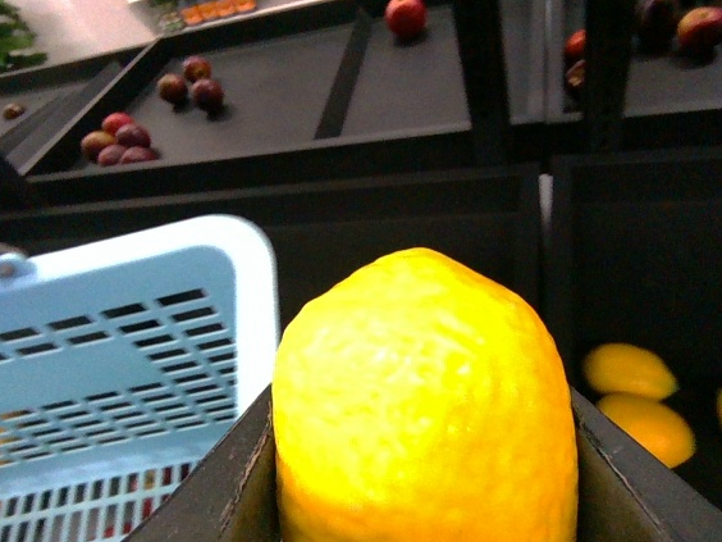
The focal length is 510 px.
Q1. between the red apple seen at (407,12) and the lemon seen at (425,419) which is further from camera
A1. the red apple

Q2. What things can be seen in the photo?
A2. There are yellow and reddish fruits, black bins or trays, and a pale plastic basket with slots.

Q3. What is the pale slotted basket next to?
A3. It is next to the big yellow object in the foreground, on its left.

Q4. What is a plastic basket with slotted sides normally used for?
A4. Holding or carrying items

